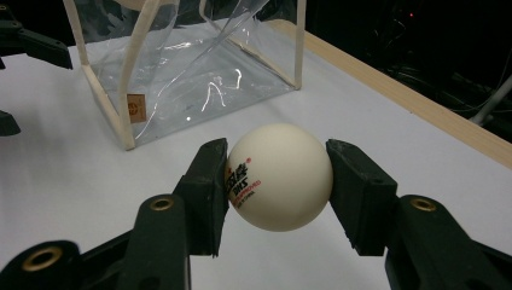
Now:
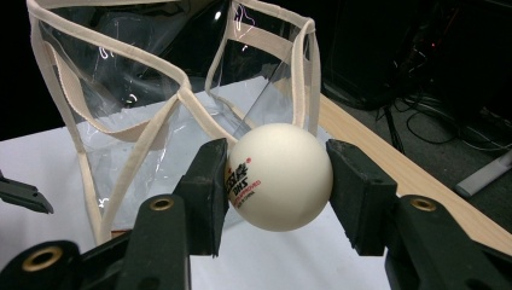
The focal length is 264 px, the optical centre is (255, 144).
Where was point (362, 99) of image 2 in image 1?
hidden
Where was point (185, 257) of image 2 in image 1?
on the gripper
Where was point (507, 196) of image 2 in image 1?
hidden
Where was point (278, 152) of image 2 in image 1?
moved
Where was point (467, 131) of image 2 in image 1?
[444, 95]
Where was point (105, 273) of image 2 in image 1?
on the gripper
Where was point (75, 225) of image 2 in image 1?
[87, 112]
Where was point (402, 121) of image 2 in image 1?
hidden
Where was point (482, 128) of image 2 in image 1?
[456, 93]
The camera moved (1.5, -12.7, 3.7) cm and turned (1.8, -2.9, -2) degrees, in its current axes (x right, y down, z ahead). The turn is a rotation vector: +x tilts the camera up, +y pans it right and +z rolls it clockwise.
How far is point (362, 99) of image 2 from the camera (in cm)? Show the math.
Same point in image 1: hidden, so can't triangulate
Depth: about 157.6 cm
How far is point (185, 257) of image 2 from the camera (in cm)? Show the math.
Same point in image 1: it moves with the camera, so can't triangulate
Depth: about 5.3 cm
